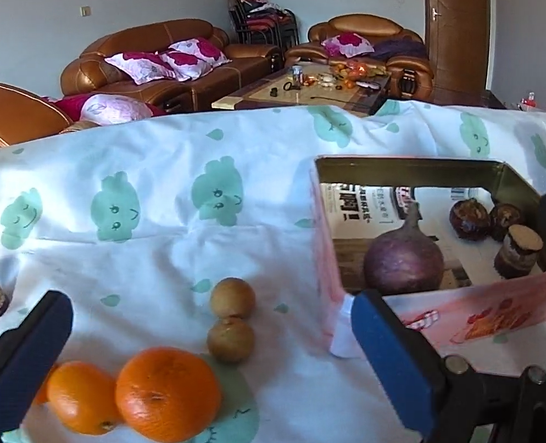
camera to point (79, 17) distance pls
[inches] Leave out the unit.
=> 78.3
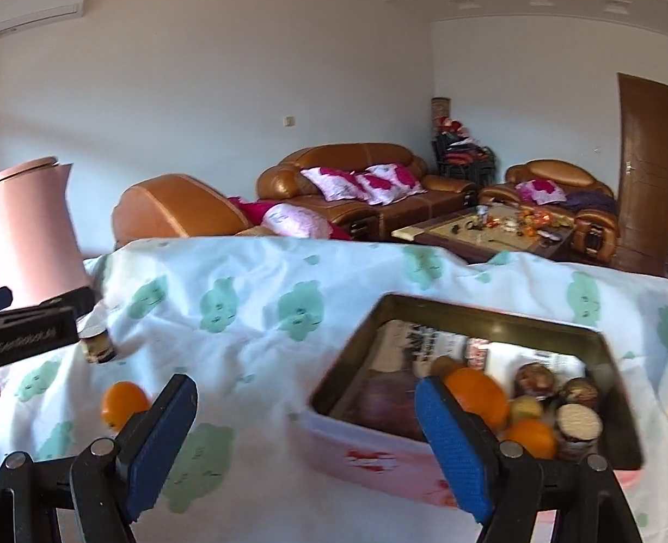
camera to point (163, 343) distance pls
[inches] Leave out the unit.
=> 11.4
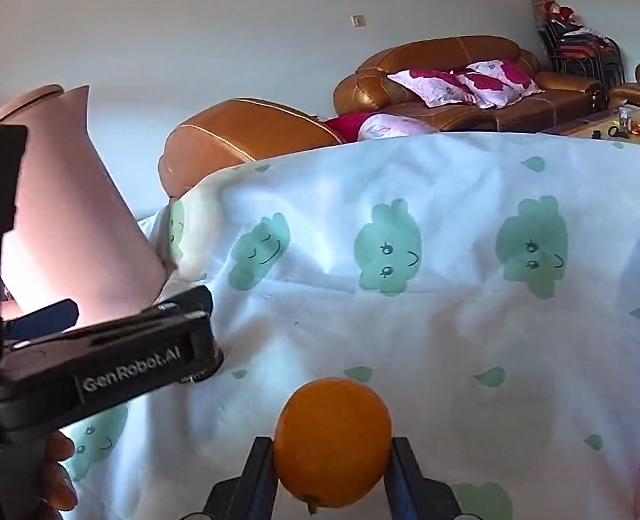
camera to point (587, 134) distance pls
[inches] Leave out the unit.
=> 52.8
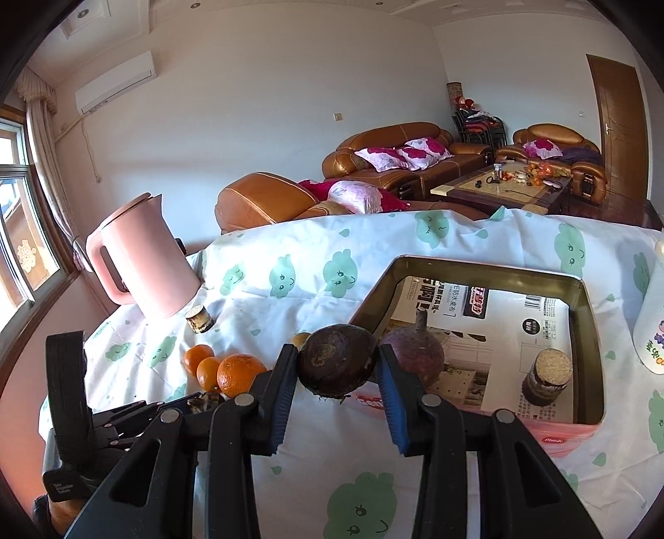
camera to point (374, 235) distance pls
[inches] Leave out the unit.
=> 11.8
